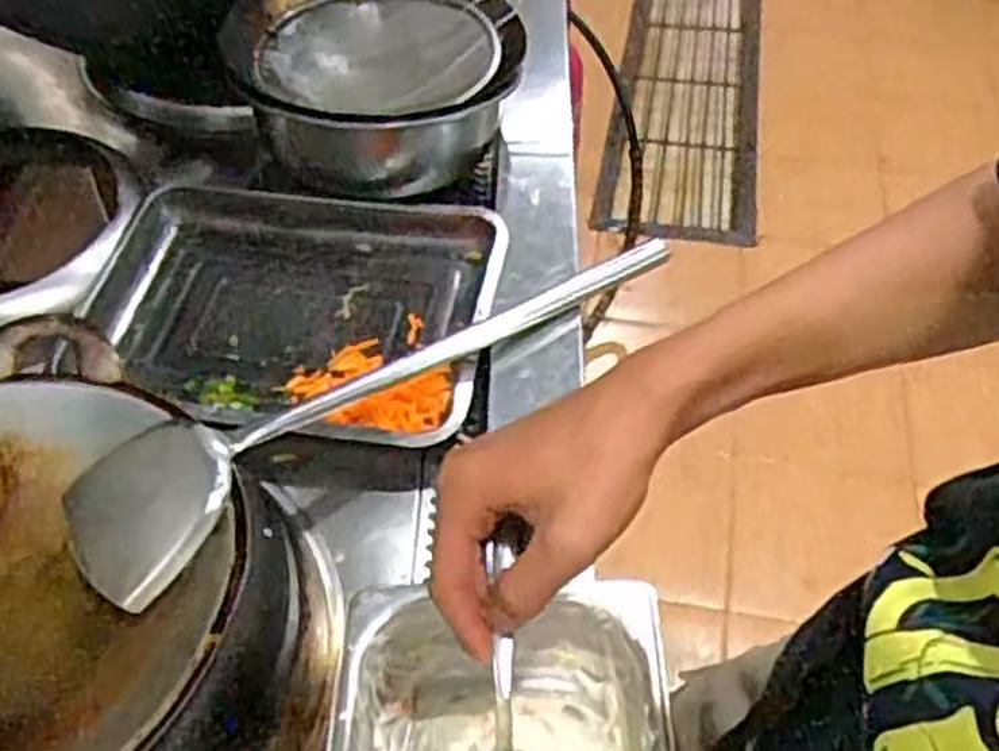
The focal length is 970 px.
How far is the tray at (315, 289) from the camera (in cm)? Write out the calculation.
Opposite edges: (80, 308), (474, 359)
True span ≈ 33.9 cm
Span in the image = √((474 - 80)² + (359 - 308)²) = 397 px
Depth = focal length · true span / span in the image = 970 · 33.9 / 397 = 82.8 cm
